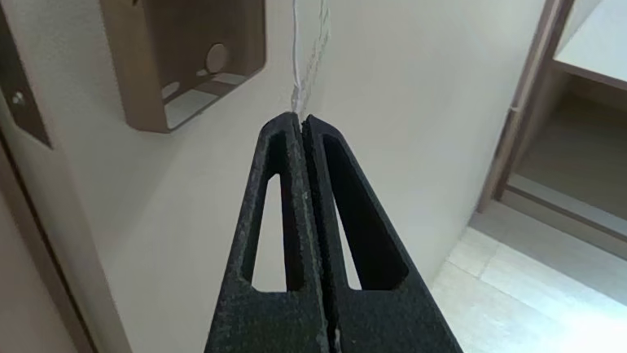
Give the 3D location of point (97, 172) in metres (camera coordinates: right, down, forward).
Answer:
(-0.094, -0.002, 0.223)

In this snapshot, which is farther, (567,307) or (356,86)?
(567,307)

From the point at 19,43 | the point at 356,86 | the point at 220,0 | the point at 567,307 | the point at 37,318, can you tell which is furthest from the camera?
the point at 567,307

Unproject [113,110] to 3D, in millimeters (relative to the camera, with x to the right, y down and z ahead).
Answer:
(-84, -28, 215)

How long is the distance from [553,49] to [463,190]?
32.3 cm

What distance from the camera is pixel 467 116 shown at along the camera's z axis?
849mm

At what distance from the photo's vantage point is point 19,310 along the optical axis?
0.265 metres

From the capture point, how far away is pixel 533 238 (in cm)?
135.4

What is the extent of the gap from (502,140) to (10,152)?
110.6 centimetres

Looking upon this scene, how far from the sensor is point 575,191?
4.578ft

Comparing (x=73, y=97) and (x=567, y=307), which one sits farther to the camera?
(x=567, y=307)

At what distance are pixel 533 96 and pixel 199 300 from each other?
100.8 centimetres

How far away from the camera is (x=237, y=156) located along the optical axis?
0.317 metres

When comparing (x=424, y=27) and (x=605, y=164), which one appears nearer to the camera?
(x=424, y=27)

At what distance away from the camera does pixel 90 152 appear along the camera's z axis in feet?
0.703

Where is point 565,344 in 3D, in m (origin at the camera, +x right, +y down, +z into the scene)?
(0.513, 0.344, 1.181)

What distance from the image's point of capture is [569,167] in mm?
1446

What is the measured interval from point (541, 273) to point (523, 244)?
79mm

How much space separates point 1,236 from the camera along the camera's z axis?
23.6 cm

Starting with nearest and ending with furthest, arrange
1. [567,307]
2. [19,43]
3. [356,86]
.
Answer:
[19,43]
[356,86]
[567,307]

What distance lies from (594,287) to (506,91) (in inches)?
21.46

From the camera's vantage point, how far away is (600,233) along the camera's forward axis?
1330mm
